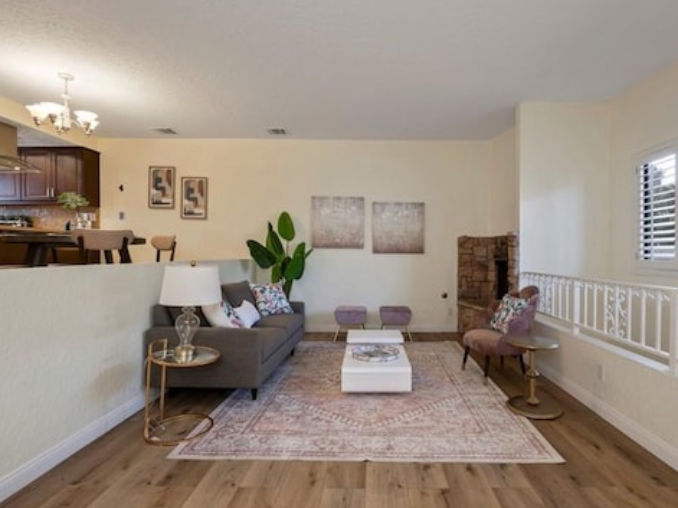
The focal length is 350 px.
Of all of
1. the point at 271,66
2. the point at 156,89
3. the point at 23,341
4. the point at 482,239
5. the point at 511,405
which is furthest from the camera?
the point at 482,239

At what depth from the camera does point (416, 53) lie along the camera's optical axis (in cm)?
280

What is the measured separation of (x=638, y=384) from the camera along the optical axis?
2.15 metres

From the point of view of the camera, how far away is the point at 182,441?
2429 millimetres

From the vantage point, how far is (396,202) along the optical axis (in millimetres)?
5271

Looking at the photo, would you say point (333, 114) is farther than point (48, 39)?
Yes

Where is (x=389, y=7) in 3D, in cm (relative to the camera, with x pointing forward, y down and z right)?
(229, -167, 36)

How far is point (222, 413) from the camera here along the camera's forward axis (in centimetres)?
280

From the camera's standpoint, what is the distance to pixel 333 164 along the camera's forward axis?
536cm

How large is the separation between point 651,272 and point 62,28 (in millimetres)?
5494

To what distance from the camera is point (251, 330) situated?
2.91m

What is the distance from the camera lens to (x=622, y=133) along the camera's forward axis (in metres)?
3.46

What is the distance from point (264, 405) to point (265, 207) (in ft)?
10.9

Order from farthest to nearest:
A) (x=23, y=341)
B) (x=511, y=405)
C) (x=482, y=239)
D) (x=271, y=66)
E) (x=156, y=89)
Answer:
(x=482, y=239), (x=156, y=89), (x=271, y=66), (x=511, y=405), (x=23, y=341)

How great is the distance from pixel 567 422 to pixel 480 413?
63cm

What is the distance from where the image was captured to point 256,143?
5.49m

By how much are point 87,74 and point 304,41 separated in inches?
88.1

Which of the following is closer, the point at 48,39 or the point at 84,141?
the point at 48,39

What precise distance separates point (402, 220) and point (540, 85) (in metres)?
2.55

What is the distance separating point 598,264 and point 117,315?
4693mm

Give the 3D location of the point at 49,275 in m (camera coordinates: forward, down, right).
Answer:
(2.19, 0.12, -1.64)

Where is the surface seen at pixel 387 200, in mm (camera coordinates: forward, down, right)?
(5286, -834, 802)

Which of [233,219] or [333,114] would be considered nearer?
[333,114]
